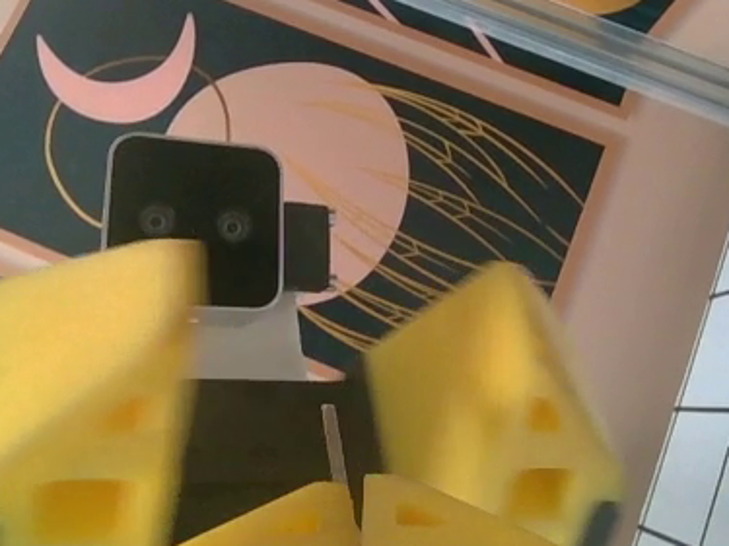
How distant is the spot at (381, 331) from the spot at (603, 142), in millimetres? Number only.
292
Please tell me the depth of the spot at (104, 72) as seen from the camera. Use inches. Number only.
30.0
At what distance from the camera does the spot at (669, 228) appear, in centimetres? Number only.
75.5
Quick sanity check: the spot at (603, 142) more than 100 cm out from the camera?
no
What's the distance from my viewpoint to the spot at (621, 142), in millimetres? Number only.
770
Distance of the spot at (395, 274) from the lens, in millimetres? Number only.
744
